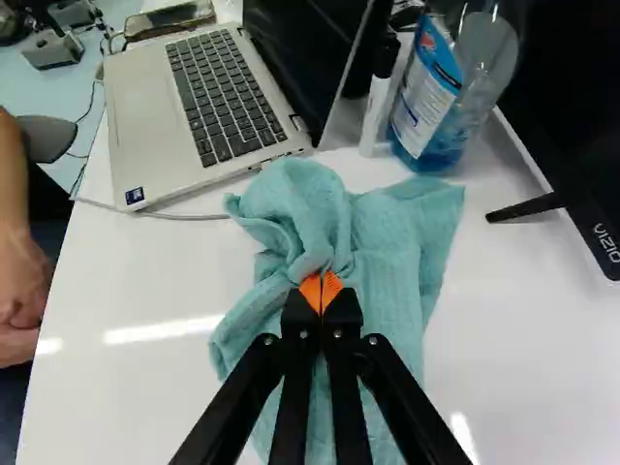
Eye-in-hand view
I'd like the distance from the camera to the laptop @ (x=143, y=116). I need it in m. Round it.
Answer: It's 0.29 metres away.
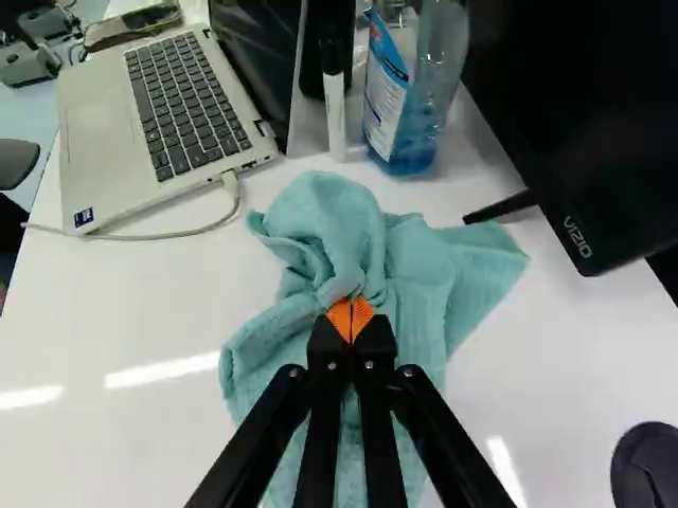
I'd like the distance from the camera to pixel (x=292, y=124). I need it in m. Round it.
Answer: It's 0.25 metres away.
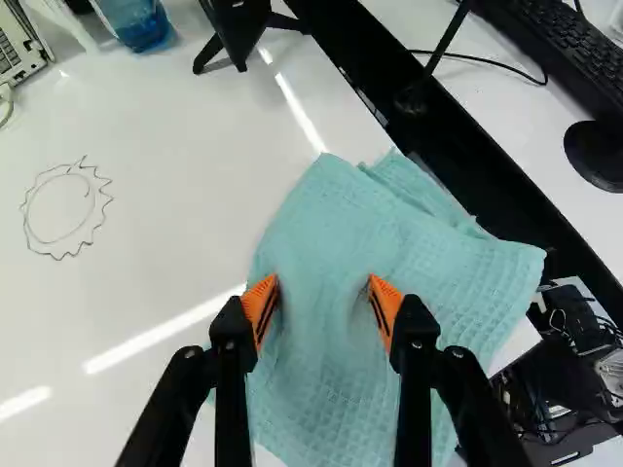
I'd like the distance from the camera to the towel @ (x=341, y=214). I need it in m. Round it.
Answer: It's 0.21 metres away.
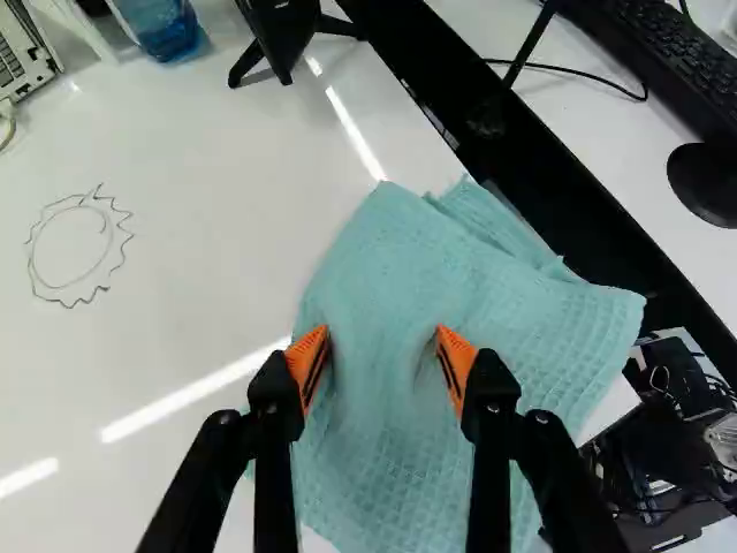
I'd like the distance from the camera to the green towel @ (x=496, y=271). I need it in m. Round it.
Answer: It's 0.21 metres away.
